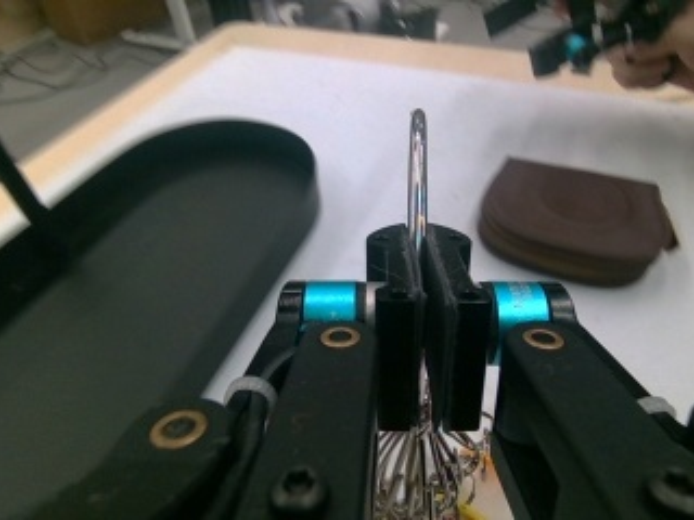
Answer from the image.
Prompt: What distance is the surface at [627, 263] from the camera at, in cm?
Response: Its depth is about 25.1 cm.

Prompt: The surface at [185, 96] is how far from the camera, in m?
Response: 0.465 m, roughly.

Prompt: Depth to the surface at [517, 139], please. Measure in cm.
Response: About 37.9 cm from the camera.

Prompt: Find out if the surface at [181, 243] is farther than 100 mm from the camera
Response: Yes.

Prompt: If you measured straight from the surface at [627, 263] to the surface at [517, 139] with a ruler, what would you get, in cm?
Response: approx 16.4 cm

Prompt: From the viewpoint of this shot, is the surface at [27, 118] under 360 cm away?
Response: Yes.

